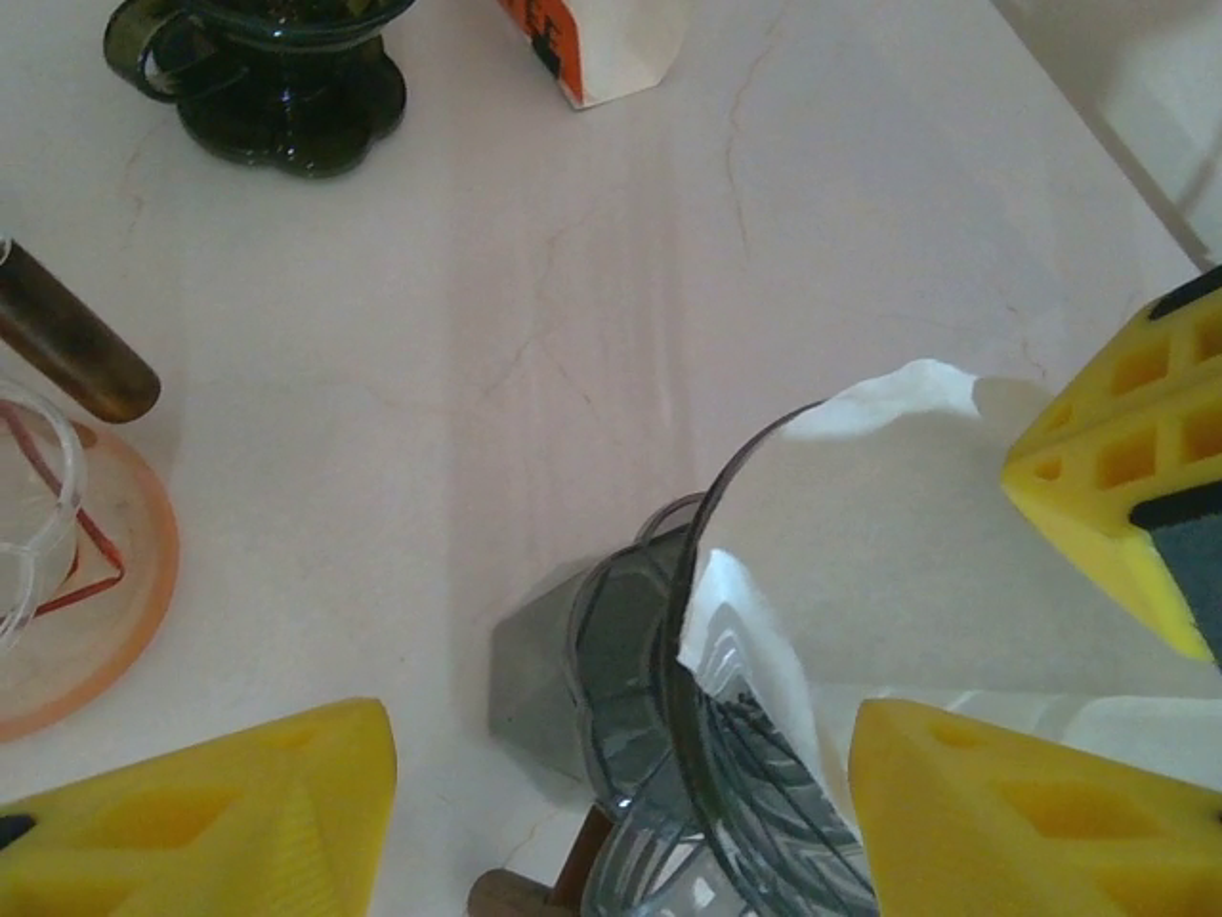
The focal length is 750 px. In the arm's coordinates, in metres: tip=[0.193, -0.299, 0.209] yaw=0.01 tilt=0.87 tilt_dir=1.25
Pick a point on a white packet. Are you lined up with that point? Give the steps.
White packet: pixel (611, 46)
Where the gripper would land, going straight down: (433, 742)
Gap right in the picture ≈ 0.054 m
Gap up in the picture ≈ 0.302 m
Picture right, in the arm's axes = (cos(yaw), sin(yaw)) = (cos(0.01), sin(0.01)) = (1.000, 0.010)
Picture up, in the arm's axes = (-sin(yaw), cos(yaw)) = (-0.010, 1.000)
Move = gap right × picture right + gap up × picture up = 0.054 × (1.000, 0.010) + 0.302 × (-0.010, 1.000) = (0.051, 0.303) m
Goal = tip + move = (0.193, -0.299) + (0.051, 0.303) = (0.244, 0.004) m
Length of the move = √(0.051² + 0.303²) = 0.307 m
Lined up (within 0.02 m)? 0.307 ≥ 0.02, so no
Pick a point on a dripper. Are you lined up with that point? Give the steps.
Dripper: pixel (611, 690)
Where the gripper would land, going straight down: (433, 742)
Gap right in the picture ≈ 0.030 m
Gap up in the picture ≈ 0.012 m
Picture right, in the arm's axes = (cos(yaw), sin(yaw)) = (cos(0.01), sin(0.01)) = (1.000, 0.010)
Picture up, in the arm's axes = (-sin(yaw), cos(yaw)) = (-0.010, 1.000)
Move = gap right × picture right + gap up × picture up = 0.030 × (1.000, 0.010) + 0.012 × (-0.010, 1.000) = (0.030, 0.012) m
Goal = tip + move = (0.193, -0.299) + (0.030, 0.012) = (0.223, -0.287) m
Length of the move = √(0.030² + 0.012²) = 0.032 m
Lined up (within 0.02 m)? 0.032 ≥ 0.02, so no
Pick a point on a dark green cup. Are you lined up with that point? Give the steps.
Dark green cup: pixel (270, 79)
Where the gripper would land, going straight down: (433, 742)
Gap right in the picture ≈ -0.085 m
Gap up in the picture ≈ 0.238 m
Picture right, in the arm's axes = (cos(yaw), sin(yaw)) = (cos(0.01), sin(0.01)) = (1.000, 0.010)
Picture up, in the arm's axes = (-sin(yaw), cos(yaw)) = (-0.010, 1.000)
Move = gap right × picture right + gap up × picture up = -0.085 × (1.000, 0.010) + 0.238 × (-0.010, 1.000) = (-0.087, 0.237) m
Goal = tip + move = (0.193, -0.299) + (-0.087, 0.237) = (0.106, -0.062) m
Length of the move = √((-0.087)² + 0.237²) = 0.252 m
Lined up (within 0.02 m)? 0.252 ≥ 0.02, so no
